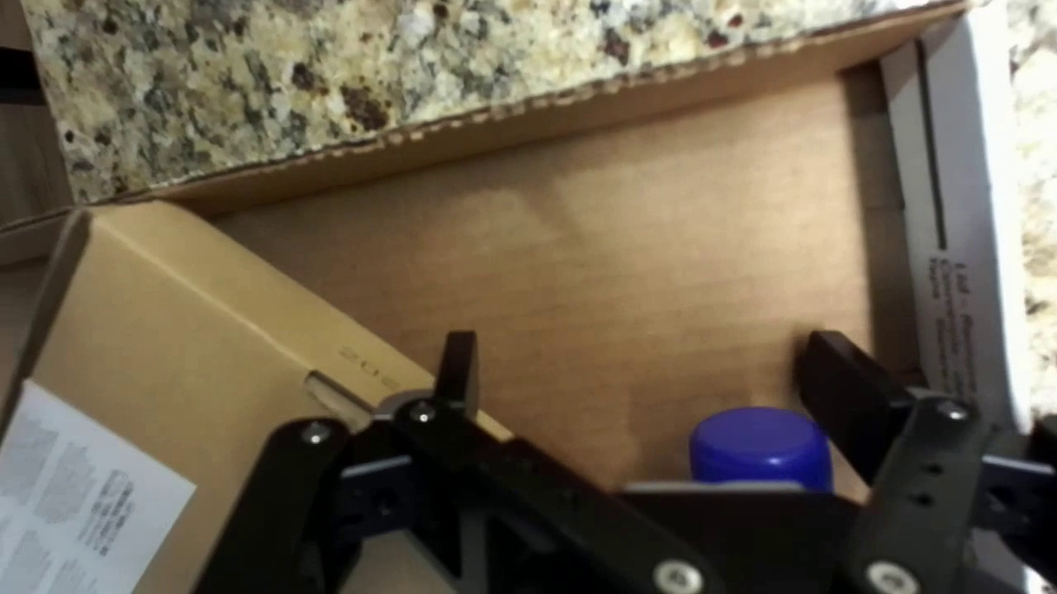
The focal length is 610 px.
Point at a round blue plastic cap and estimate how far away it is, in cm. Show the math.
Position in the image: (759, 445)
Edge pixels: (689, 441), (829, 452)
Apparent size = √((829 - 689)² + (452 - 441)²) = 140 px
Actual size ≈ 3.2 cm
Depth = focal length × actual size / apparent size = 610 × 3.2 / 140 = 13.9 cm
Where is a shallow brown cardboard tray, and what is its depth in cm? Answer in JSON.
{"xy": [627, 263], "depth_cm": 16.9}
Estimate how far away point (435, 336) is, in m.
0.187
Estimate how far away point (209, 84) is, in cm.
18.6
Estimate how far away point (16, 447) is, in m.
0.152
